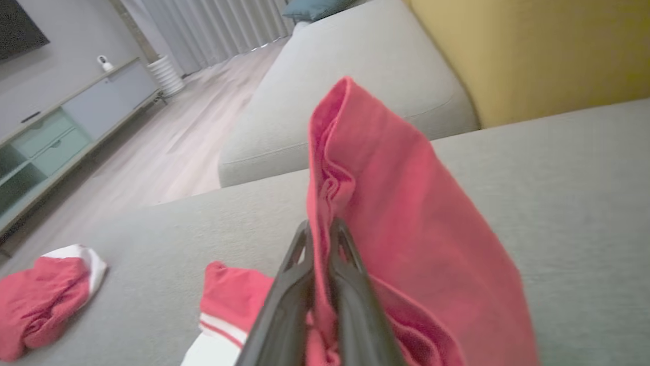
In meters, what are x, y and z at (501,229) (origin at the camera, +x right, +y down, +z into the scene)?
(0.145, 0.038, 0.230)

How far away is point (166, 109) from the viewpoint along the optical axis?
2783 mm

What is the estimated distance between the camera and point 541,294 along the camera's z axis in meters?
0.184

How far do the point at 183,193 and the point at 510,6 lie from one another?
1330 millimetres

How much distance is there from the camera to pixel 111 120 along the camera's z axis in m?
2.283

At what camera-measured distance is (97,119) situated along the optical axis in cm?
217.5

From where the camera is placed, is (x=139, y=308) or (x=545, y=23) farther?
(x=545, y=23)

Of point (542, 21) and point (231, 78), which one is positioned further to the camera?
point (231, 78)

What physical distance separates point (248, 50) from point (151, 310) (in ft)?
12.674

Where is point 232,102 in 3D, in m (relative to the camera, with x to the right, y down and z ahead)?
(-0.704, -0.613, 2.177)

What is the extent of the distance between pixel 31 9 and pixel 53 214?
1750 millimetres

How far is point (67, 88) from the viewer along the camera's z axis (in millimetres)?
2337

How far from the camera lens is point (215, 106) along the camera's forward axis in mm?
2262

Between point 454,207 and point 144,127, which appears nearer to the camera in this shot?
point 454,207

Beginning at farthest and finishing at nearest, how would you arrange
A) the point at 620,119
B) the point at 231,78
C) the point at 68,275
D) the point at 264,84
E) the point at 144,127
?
the point at 231,78 → the point at 144,127 → the point at 264,84 → the point at 68,275 → the point at 620,119

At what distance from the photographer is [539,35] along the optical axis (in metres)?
0.371

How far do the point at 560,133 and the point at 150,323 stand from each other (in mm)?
487

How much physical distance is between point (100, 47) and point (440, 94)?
134.70 inches

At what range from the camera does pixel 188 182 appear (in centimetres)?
138.8

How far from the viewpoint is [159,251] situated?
0.378 meters

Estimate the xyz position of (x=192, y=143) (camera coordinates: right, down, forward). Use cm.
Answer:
(-84.5, -24.8, 178.9)

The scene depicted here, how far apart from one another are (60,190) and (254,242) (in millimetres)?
2621

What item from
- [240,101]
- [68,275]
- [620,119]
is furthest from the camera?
[240,101]
